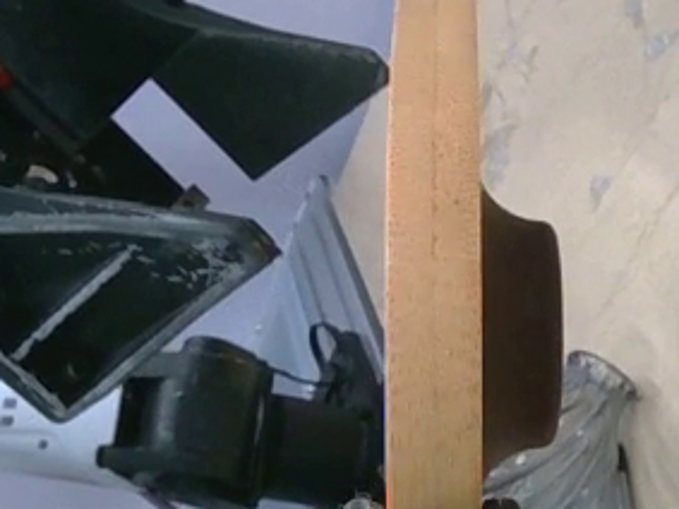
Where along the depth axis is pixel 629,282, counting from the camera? Looks like 16.6 in.
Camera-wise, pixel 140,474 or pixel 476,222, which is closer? Pixel 476,222.
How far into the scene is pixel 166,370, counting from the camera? I'd say 20.4 in.
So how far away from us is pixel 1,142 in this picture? 11.9 in.
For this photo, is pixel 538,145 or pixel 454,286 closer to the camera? Pixel 454,286, I think.
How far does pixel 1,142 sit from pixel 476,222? It's about 8.5 in.
